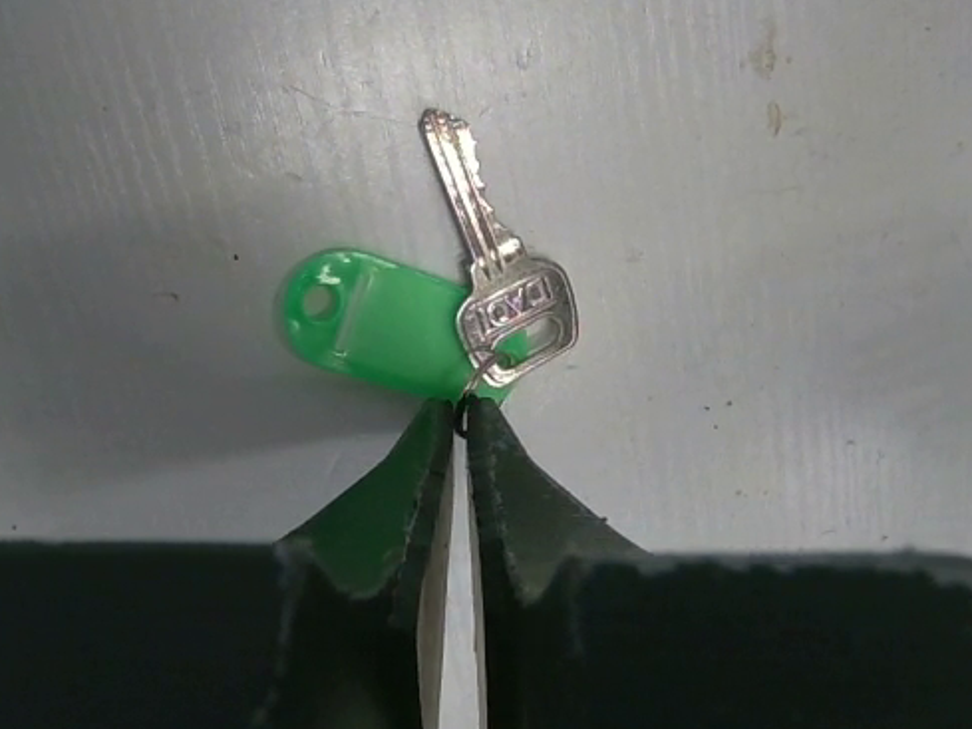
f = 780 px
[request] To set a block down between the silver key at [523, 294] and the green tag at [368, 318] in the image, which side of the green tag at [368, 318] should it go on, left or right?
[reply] right
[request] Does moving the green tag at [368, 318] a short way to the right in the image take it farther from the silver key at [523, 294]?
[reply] no
